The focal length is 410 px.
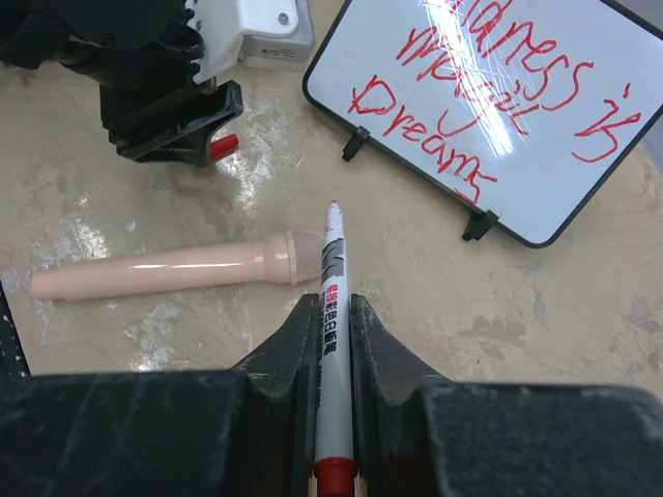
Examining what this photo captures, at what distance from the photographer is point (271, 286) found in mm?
372

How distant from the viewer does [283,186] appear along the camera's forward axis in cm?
40.2

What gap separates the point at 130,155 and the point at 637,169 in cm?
56.4

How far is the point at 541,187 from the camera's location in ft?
1.283

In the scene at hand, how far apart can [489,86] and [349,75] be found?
0.133 m

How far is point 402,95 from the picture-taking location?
39.4 cm

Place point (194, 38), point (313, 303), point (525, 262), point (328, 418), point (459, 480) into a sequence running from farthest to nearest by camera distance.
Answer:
point (525, 262)
point (194, 38)
point (313, 303)
point (328, 418)
point (459, 480)

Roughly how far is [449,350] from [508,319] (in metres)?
0.074

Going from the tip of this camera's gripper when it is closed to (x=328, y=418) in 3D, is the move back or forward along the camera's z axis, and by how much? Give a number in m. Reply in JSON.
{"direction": "back", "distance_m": 0.052}

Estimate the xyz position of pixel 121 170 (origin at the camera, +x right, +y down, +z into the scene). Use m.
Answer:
(-0.202, -0.078, 0.374)

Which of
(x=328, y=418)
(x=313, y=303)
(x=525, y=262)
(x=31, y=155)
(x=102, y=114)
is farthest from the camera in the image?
(x=525, y=262)

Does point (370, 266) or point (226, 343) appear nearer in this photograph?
point (226, 343)

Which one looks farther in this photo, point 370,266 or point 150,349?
point 370,266

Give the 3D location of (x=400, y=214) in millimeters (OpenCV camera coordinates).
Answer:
(62, -41, 418)

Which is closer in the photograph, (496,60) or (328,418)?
(328,418)

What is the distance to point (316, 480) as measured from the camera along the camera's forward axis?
0.093 meters

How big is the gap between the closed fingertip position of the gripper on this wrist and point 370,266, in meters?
0.249

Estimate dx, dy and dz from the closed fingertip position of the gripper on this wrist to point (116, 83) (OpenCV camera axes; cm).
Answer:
(-13.2, -12.1, 9.2)

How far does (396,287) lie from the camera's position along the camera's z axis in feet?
1.297

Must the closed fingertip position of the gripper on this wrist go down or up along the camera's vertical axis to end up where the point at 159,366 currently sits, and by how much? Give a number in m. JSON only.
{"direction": "down", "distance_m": 0.074}

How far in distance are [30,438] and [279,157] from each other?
1.300 ft

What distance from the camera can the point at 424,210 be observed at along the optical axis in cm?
42.5

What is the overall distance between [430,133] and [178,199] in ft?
0.815

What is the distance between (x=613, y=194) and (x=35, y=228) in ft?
1.992

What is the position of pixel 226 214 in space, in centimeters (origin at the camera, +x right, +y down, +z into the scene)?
(-10.6, -3.8, 38.3)

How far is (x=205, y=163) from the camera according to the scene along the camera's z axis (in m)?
0.331

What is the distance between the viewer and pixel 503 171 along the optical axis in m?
0.394
